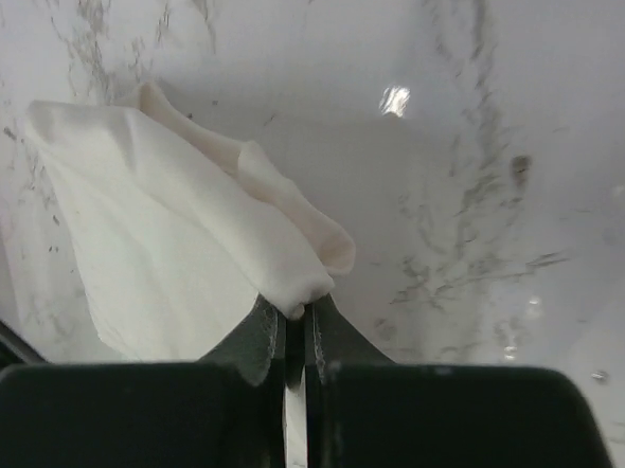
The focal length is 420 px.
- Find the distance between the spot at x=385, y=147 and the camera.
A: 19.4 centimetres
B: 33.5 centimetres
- A: 19.4 centimetres
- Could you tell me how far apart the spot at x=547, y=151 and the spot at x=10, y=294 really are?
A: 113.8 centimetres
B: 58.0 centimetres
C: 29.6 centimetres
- B: 58.0 centimetres
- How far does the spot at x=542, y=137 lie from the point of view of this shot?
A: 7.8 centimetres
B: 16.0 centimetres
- B: 16.0 centimetres
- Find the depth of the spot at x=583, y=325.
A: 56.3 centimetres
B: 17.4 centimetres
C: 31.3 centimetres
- B: 17.4 centimetres
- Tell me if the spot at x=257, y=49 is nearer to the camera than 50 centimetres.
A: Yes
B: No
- A: Yes
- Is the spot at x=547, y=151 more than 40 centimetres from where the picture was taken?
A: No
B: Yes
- A: No
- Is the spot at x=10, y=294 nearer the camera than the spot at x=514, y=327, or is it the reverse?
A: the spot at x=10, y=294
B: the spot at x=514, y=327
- B: the spot at x=514, y=327
